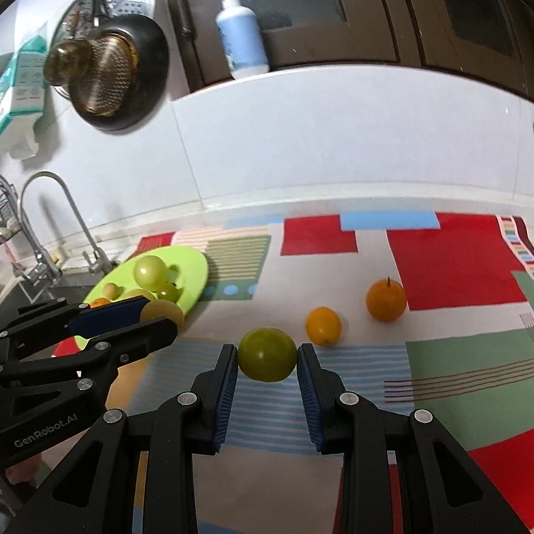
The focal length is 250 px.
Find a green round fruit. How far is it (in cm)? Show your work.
Position in the image: (266, 351)
Edges: (267, 327), (267, 381)
Apparent size = 381 − 327 = 54 px
True size ≈ 2.6 cm
Depth = focal length × true size ÷ apparent size = 250 × 2.6 ÷ 54 = 12.0 cm
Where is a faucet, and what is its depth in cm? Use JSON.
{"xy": [102, 264], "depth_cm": 43.3}
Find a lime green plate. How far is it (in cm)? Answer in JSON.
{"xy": [186, 264], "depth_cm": 35.4}
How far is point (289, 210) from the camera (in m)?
0.392
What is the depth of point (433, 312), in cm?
21.6
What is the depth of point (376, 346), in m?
0.207
